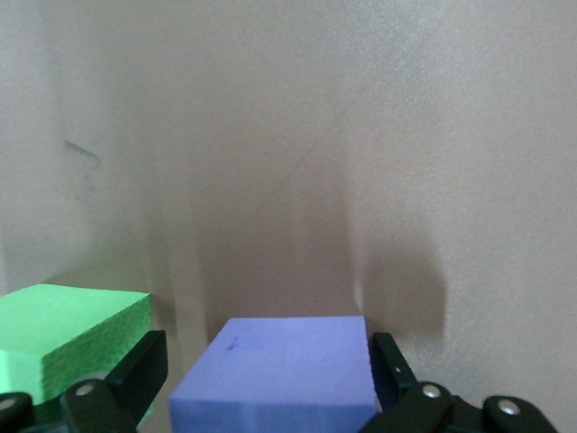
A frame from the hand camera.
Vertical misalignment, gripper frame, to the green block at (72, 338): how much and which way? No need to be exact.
3 centimetres up
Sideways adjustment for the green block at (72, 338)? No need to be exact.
6 centimetres to the left
